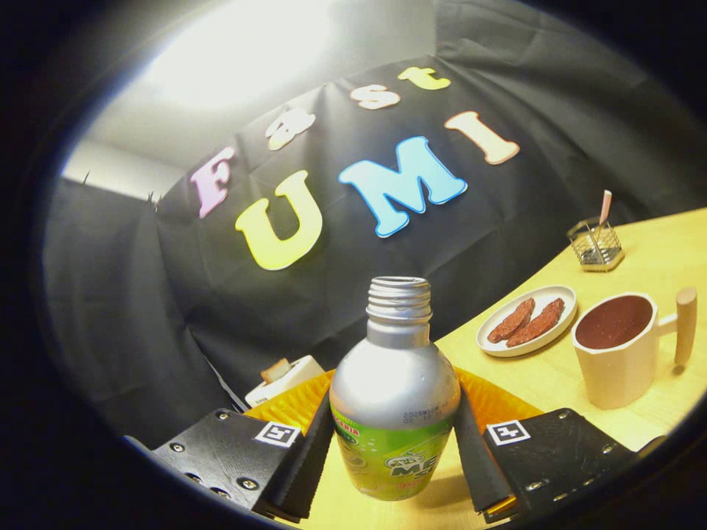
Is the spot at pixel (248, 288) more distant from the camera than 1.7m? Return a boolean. false
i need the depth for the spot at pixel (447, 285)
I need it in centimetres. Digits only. 61.2
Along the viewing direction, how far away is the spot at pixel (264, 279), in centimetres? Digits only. 72.8
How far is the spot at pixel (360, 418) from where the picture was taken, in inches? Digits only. 3.2
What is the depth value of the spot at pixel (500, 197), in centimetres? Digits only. 61.0
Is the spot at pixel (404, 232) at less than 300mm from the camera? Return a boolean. false
